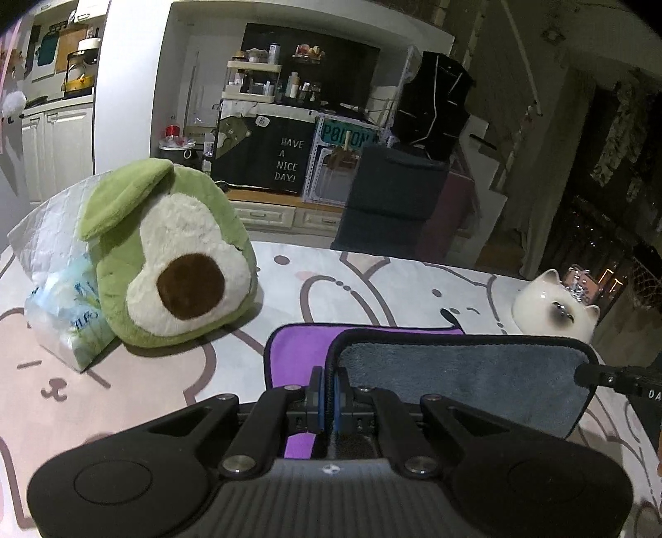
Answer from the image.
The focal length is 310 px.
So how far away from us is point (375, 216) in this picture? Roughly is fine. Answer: approximately 116 cm
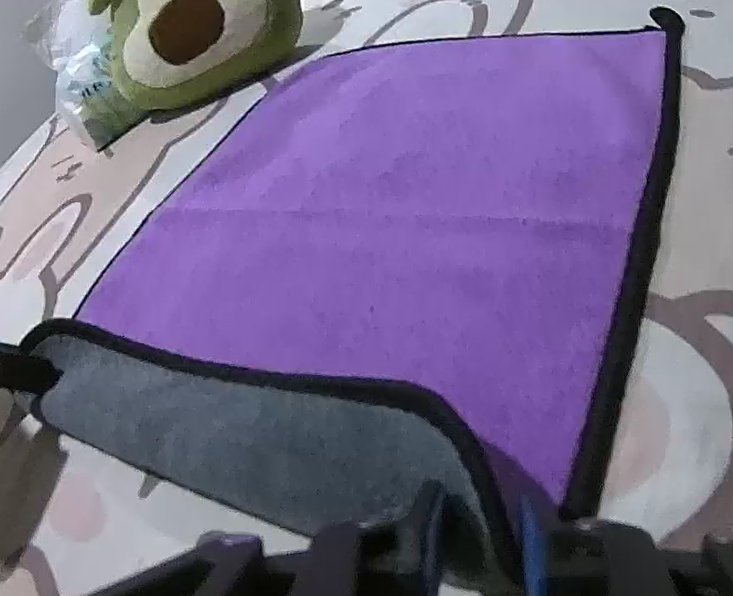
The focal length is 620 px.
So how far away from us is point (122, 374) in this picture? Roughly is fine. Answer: approximately 25 cm
